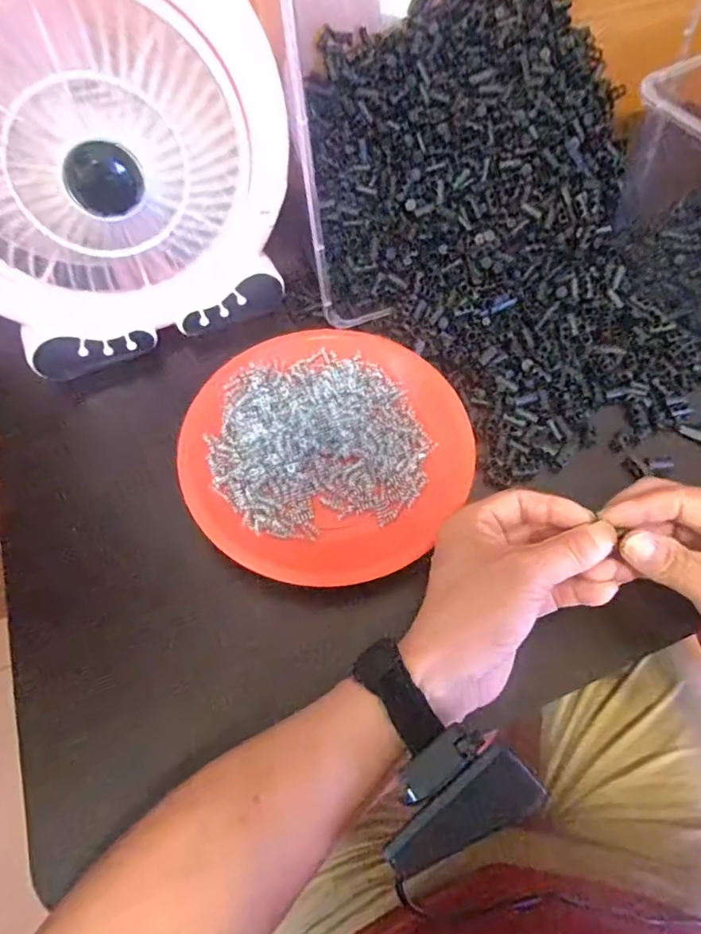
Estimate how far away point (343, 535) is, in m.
0.354
